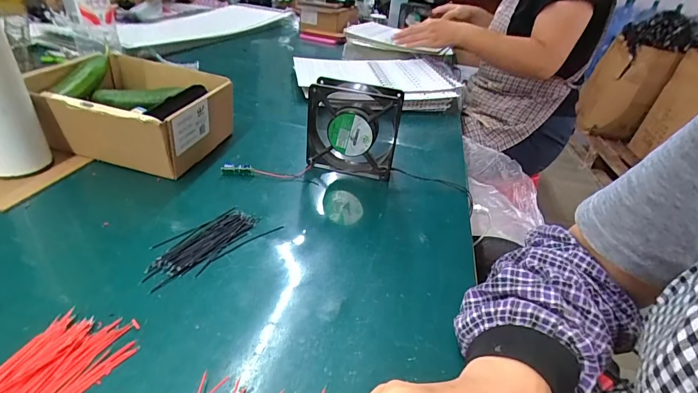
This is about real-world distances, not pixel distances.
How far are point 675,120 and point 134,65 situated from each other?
2245mm

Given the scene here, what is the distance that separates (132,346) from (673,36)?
2.395m

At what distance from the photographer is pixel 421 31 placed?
0.897 metres

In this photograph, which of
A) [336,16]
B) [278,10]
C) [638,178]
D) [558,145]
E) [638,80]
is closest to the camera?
[638,178]

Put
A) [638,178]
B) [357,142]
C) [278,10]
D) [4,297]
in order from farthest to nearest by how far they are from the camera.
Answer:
[278,10]
[357,142]
[4,297]
[638,178]

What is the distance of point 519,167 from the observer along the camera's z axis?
3.171 feet

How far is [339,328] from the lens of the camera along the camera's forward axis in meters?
0.318

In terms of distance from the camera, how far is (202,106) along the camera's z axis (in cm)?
48.7

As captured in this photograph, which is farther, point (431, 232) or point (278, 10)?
point (278, 10)

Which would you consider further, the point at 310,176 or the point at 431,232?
the point at 310,176

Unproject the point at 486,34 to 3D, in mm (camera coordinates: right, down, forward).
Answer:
(346, -407, 943)

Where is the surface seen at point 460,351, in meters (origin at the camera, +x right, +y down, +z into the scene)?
(0.089, 0.124, 0.300)

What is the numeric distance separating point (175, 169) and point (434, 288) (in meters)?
0.341

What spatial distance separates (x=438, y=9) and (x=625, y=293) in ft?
3.446

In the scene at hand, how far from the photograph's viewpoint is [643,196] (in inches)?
10.28

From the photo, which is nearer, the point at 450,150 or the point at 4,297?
the point at 4,297

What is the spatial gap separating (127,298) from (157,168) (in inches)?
7.86

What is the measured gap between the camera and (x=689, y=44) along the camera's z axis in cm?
174.0

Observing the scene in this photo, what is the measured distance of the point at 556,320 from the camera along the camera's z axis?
0.256m

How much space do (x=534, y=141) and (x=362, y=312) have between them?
85.1 centimetres

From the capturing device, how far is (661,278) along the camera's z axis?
11.15 inches

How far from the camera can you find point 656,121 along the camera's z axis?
181.5cm

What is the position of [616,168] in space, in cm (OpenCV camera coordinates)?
(132.3, -14.1, 185.5)
